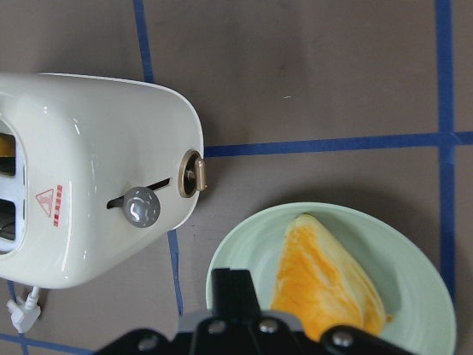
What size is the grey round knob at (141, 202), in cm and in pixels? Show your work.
Real span ≈ 2.4 cm
Opposite edges: (141, 187), (141, 227)
Span in pixels = 227 - 187 = 40 px
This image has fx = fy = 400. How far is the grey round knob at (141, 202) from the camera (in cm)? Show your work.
Depth = focal length × real span / span in pixels = 400 × 2.4 / 40 = 24.0 cm
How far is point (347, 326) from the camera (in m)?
0.11
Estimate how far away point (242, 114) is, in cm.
36.1
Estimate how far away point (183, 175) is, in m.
0.32
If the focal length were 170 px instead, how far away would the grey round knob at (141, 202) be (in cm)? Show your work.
Depth = focal length × real span / span in pixels = 170 × 2.4 / 40 = 10.2 cm
